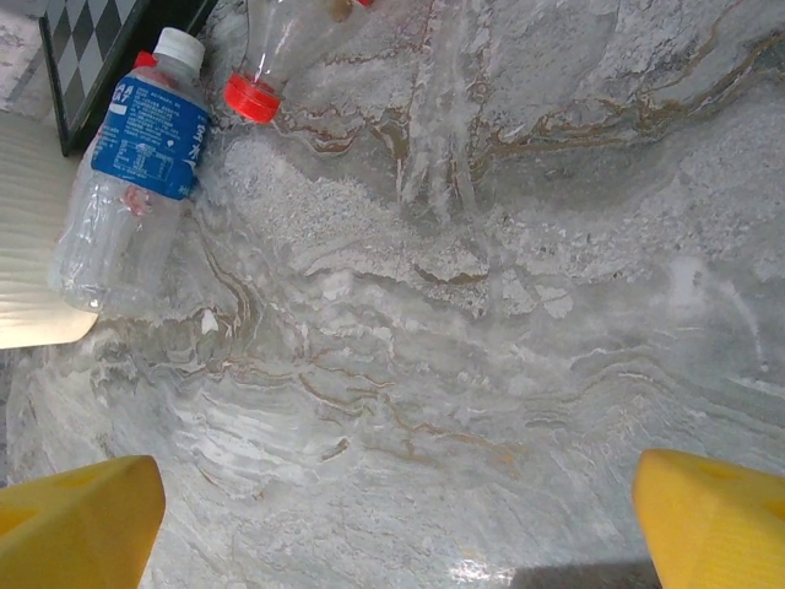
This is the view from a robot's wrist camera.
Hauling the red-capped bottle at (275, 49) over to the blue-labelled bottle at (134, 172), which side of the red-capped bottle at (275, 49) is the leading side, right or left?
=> left
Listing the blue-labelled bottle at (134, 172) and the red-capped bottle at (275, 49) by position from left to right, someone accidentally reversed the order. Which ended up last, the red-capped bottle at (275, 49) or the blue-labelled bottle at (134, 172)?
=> the blue-labelled bottle
